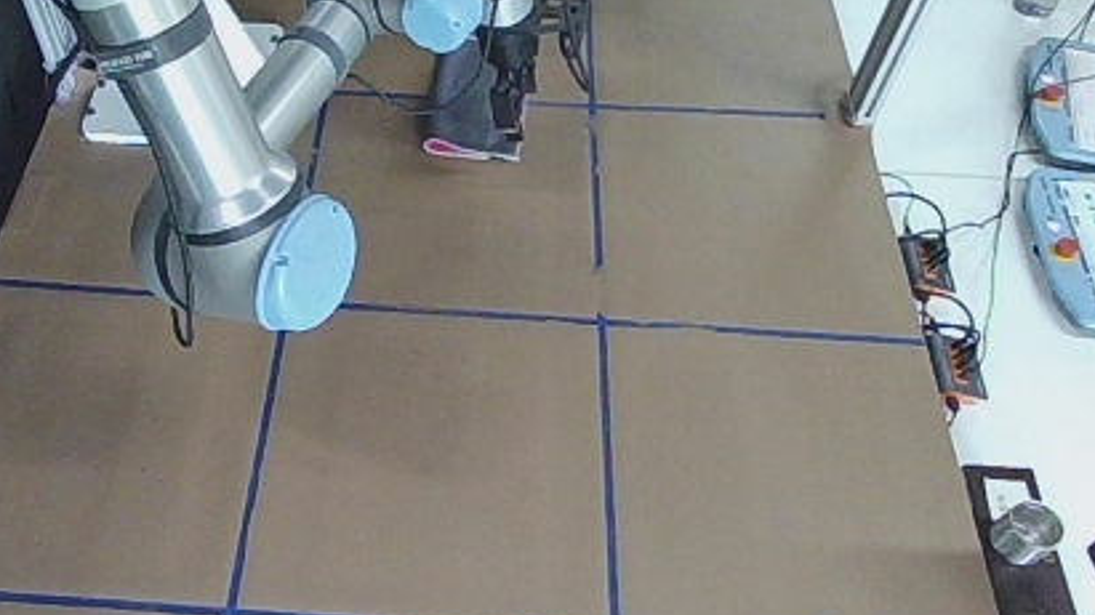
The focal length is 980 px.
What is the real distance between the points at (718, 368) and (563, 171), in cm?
37.1
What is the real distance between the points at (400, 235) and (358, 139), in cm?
19.7
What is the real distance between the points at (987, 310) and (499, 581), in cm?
83.4
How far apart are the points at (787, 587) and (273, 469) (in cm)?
57.4
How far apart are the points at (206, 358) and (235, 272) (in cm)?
43.1
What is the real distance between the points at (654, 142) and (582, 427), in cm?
50.2
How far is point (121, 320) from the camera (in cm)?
124.7
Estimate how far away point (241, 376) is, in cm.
119.4
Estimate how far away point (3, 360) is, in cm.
120.5
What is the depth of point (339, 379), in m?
1.193
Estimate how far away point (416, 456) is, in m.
1.130
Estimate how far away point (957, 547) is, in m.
1.068
